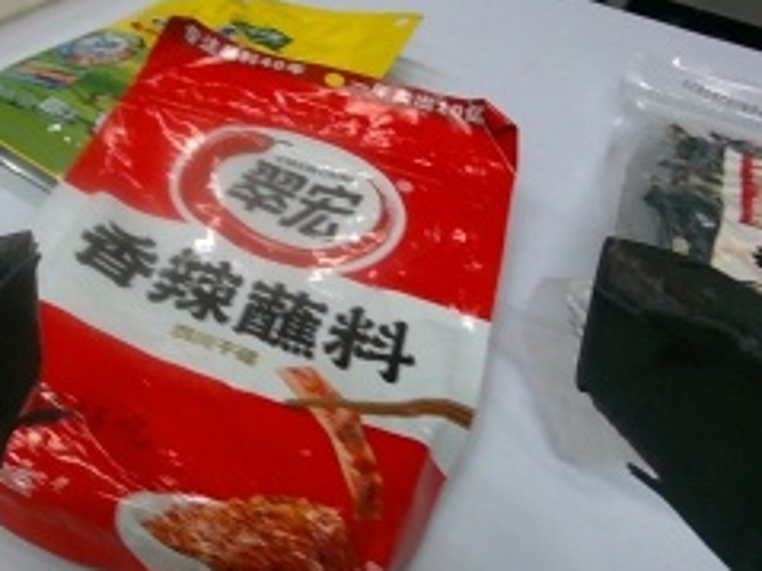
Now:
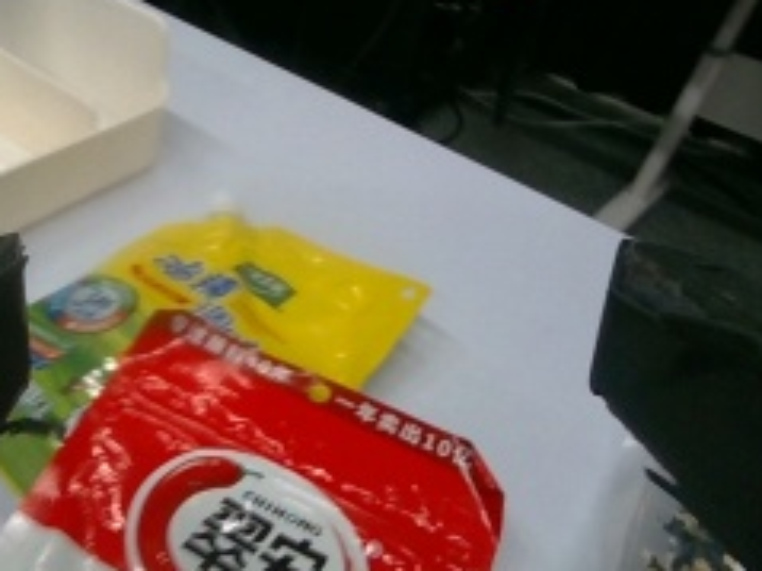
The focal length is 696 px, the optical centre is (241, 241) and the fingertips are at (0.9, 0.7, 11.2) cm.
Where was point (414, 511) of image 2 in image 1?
[437, 159]
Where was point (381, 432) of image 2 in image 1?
[397, 103]
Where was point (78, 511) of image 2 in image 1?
[120, 180]
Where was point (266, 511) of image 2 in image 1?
[299, 169]
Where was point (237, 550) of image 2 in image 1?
[278, 196]
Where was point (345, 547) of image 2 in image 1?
[378, 187]
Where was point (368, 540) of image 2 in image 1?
[397, 182]
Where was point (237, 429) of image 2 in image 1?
[261, 111]
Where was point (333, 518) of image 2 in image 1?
[362, 169]
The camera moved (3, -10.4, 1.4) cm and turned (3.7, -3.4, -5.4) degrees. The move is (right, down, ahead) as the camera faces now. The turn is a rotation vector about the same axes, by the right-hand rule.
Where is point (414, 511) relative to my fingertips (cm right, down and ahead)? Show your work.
In image 1: (437, 159)
Lens distortion: small
Without the rotation = (437, 159) rotated by (-3.7, 3.4, 5.4) degrees = (486, 224)
Shift in y = 224 - 511 = -287 px
Pixels from centre = 224 - 241 = -17 px
Depth = (focal length * move down - pixels from centre * move ahead) / shift = (696 * (-10.4) - (-17) * 1.4) / (-287) = (-7238.4 - (-23.8)) / (-287) = -7214.6 / (-287) = 25.1 cm
Right of the camera = (x - centre x) * depth / focal length = (414 - 241) * 25.1 / 696 = 6.2 cm
Down from the camera = (y - centre y) * depth / focal length = (511 - 241) * 25.1 / 696 = 9.7 cm
Offset = (right, down, depth) - fingertips = (6.2, 9.7, 25.1) - (0.9, 0.7, 11.2) = (5.3, 9.0, 13.9) cm
Would the fingertips close on that exact spot? no
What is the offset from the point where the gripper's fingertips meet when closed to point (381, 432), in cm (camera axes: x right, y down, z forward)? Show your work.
In image 1: (397, 103)
Lens distortion: small
Without the rotation = (397, 103) rotated by (-3.7, 3.4, 5.4) degrees = (450, 165)
Shift in y = 165 - 432 = -267 px
Pixels from centre = 165 - 241 = -76 px
Depth = (focal length * move down - pixels from centre * move ahead) / shift = (696 * (-10.4) - (-76) * 1.4) / (-267) = (-7238.4 - (-106.4)) / (-267) = -7132 / (-267) = 26.7 cm
Right of the camera = (x - centre x) * depth / focal length = (381 - 241) * 26.7 / 696 = 5.4 cm
Down from the camera = (y - centre y) * depth / focal length = (432 - 241) * 26.7 / 696 = 7.3 cm
Offset = (right, down, depth) - fingertips = (5.4, 7.3, 26.7) - (0.9, 0.7, 11.2) = (4.5, 6.6, 15.5) cm
Would the fingertips close on that exact spot? no
